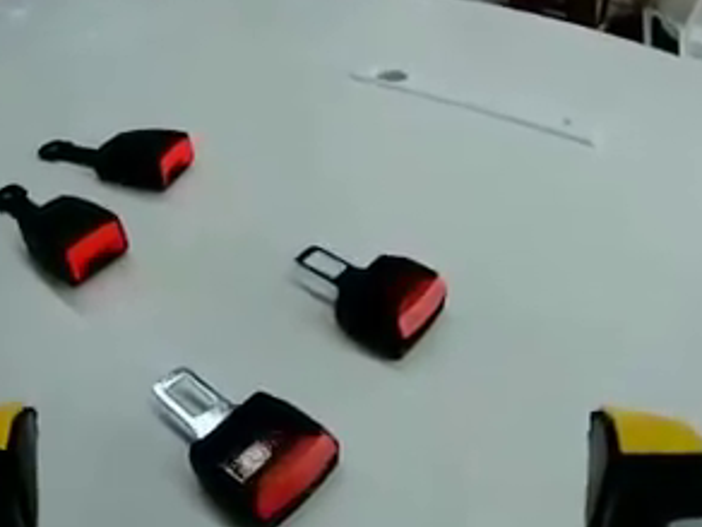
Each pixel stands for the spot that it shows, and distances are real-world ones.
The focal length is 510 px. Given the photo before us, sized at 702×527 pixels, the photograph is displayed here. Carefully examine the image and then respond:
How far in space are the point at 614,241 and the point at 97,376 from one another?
0.362 meters

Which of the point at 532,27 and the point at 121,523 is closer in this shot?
the point at 121,523

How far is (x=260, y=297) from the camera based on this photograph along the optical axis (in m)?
0.295

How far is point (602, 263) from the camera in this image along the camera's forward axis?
0.335 m

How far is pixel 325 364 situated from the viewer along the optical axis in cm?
26.3

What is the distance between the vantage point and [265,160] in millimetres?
413

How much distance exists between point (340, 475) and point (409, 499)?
0.033 metres

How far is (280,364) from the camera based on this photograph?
0.260 metres

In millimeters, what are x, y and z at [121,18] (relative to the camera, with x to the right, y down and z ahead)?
(-426, -453, 800)

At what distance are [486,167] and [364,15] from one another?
0.534m

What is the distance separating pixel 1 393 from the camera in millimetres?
219

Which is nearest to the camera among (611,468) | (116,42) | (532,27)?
(611,468)

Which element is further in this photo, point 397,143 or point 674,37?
point 674,37

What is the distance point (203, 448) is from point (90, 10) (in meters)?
1.004

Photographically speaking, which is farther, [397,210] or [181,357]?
[397,210]

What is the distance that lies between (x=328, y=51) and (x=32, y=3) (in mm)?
904

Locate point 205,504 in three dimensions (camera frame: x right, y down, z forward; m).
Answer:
(-0.059, 0.106, 0.197)

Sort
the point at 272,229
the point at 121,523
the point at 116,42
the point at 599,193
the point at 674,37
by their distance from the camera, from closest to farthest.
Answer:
the point at 121,523
the point at 272,229
the point at 599,193
the point at 116,42
the point at 674,37

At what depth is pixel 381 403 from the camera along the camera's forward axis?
24.6cm

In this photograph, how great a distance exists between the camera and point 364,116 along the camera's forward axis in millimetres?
490

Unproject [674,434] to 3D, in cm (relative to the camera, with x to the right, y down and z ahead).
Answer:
(7.0, 3.9, 9.0)

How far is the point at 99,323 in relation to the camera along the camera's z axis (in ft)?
0.873

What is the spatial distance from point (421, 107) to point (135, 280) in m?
0.352
